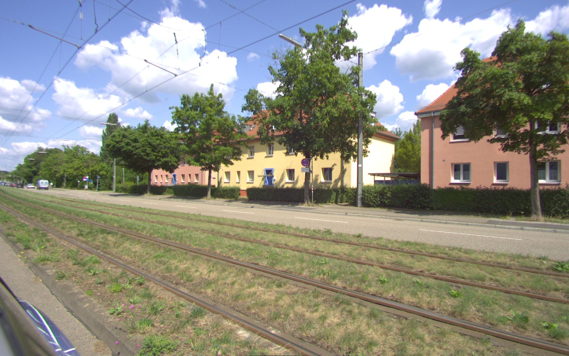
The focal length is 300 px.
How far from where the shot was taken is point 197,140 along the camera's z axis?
97.0 feet

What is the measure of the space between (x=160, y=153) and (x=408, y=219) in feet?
129

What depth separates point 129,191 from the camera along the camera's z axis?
49.8 metres

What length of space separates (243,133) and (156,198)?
18596mm

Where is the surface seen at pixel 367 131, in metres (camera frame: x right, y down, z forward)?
(6.46, -3.25, 21.91)

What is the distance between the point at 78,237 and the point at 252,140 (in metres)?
23.4

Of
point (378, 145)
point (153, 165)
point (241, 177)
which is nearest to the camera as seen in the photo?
point (378, 145)

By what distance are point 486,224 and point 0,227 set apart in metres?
18.4

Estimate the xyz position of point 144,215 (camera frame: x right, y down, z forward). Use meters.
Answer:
(-6.45, 1.79, 14.03)

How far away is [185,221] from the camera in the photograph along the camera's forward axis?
11903 millimetres

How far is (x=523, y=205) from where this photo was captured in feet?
49.1

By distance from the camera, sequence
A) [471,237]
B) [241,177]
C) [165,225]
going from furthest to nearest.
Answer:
[241,177] > [165,225] > [471,237]

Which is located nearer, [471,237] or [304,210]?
[471,237]

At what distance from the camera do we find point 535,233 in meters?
11.4

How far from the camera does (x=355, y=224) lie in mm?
13126

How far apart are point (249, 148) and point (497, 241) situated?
1137 inches

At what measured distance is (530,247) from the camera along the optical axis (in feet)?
25.9

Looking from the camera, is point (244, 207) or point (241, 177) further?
point (241, 177)

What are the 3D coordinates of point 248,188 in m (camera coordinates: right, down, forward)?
(-3.75, 1.37, 35.17)

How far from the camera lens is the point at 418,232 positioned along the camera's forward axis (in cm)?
1058

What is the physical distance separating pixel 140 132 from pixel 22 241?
37294 millimetres

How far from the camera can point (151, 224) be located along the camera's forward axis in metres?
10.8

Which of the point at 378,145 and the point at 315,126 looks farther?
the point at 378,145
